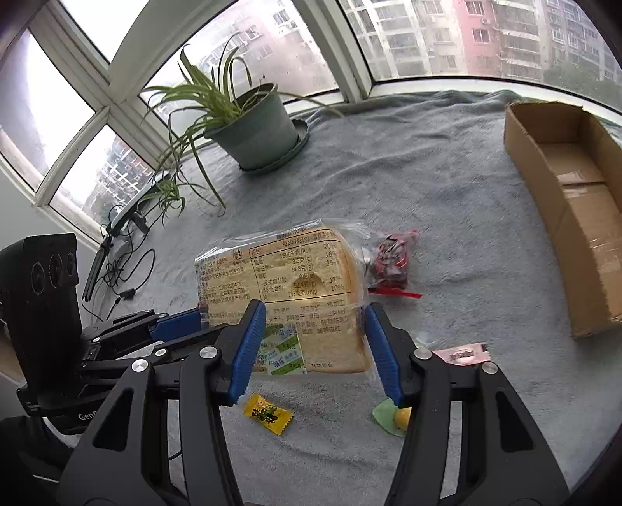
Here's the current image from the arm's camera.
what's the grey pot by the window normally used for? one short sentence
It holds soil and a growing plant.

How far is the green-and-yellow sweet at pixel (392,416) from where the picture was taken?
14.8 centimeters

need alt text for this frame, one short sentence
Black robot gripper arms with blue tips reach toward a bag of bread on a grey cloth by a curved window.

Tell me the distance from the viewpoint to the pink wrapper at pixel (462,354).
14.6 centimeters

Work out how far the potted spider plant at pixel (257,128) is from the camera's viewpoint.
32.8 centimeters

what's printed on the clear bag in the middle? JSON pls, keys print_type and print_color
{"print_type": "lines of small text", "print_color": "dark"}

Straight-line distance, the green-and-yellow sweet at pixel (392,416) to the spot at pixel (430,181)?
24.3 centimeters

